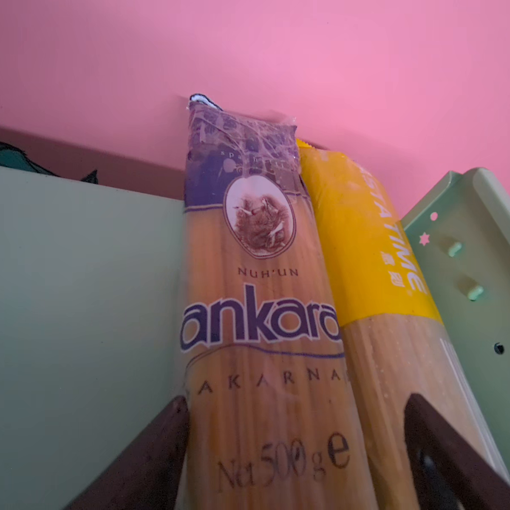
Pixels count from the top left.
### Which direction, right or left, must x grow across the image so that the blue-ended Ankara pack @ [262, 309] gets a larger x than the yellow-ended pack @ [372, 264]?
left

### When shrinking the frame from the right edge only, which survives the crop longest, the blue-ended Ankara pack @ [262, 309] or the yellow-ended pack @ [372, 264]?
the blue-ended Ankara pack

